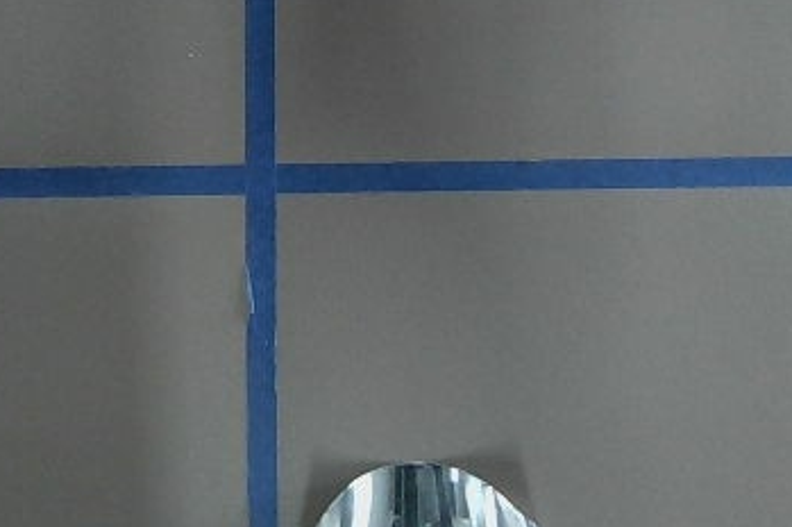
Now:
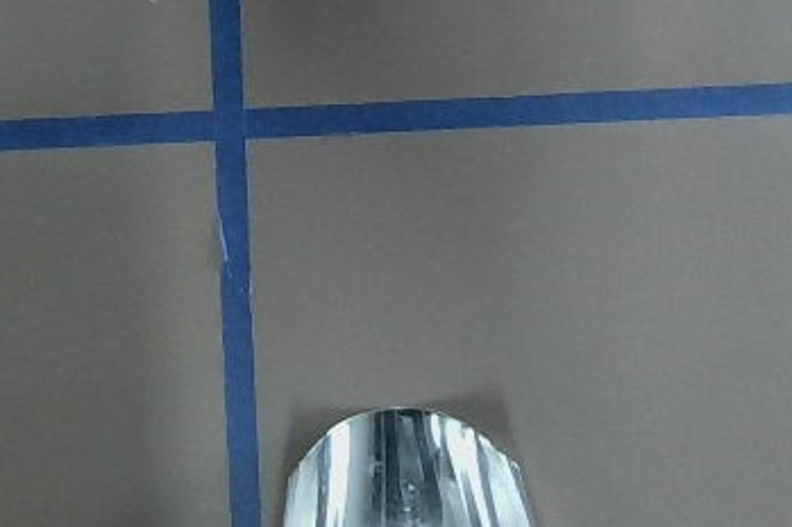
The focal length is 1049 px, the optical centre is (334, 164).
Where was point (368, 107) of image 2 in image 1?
[398, 167]
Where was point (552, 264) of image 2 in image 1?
[572, 326]
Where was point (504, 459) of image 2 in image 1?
[522, 518]
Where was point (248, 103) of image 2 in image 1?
[279, 158]
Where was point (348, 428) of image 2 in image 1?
[369, 481]
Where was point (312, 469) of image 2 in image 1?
[333, 521]
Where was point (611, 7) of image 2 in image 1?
[637, 77]
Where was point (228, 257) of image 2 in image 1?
[255, 310]
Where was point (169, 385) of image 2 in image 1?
[192, 433]
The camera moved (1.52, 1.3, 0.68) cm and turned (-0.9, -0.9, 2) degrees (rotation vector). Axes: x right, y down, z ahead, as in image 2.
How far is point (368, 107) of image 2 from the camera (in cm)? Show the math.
In image 1: (398, 167)
Lens distortion: small
With the camera's turn undone = (398, 167) rotated by (0.9, 0.9, -2) degrees = (414, 148)
Shift in x = 414 - 368 = 46 px
Pixels from centre = 414 - 334 = 80 px
Depth = (focal length * move right - pixels from centre * move ahead) / shift = (1049 * 1.52 - 80 * 0.68) / 46 = (1594.48 - 54.4) / 46 = 1540.08 / 46 = 33.5 cm
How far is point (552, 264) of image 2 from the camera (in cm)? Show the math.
In image 1: (572, 326)
Lens distortion: small
With the camera's turn undone = (572, 326) rotated by (0.9, 0.9, -2) degrees = (594, 301)
Shift in x = 594 - 552 = 42 px
Pixels from centre = 594 - 334 = 260 px
Depth = (focal length * move right - pixels from centre * move ahead) / shift = (1049 * 1.52 - 260 * 0.68) / 42 = (1594.48 - 176.8) / 42 = 1417.68 / 42 = 33.8 cm
